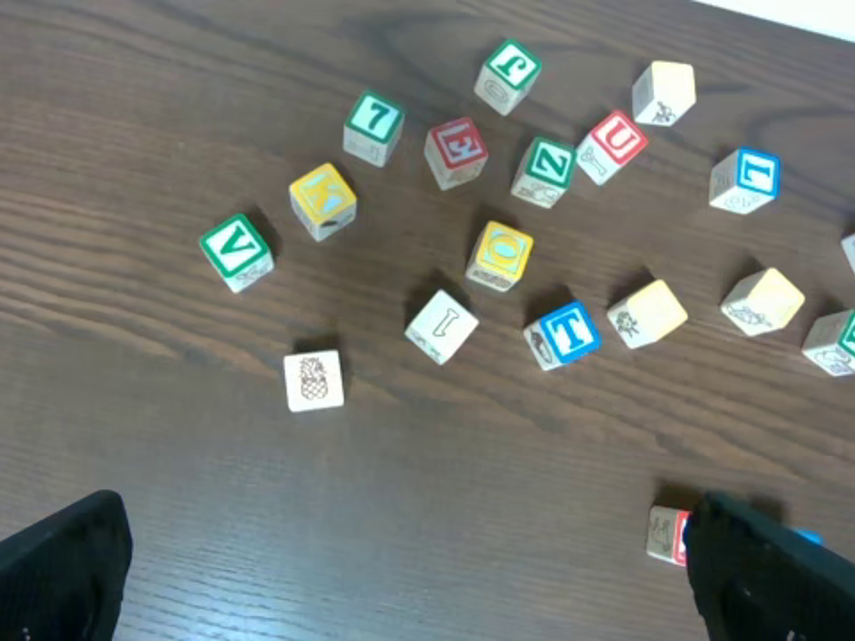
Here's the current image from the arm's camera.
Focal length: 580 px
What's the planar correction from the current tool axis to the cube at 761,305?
22.8 cm right, 8.0 cm down
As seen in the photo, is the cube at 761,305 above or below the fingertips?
above
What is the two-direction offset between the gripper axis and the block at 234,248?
9.7 cm left, 3.7 cm down
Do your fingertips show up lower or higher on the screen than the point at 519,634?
higher
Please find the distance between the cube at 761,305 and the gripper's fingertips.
35.7 cm
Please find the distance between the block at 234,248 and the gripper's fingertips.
26.7 cm
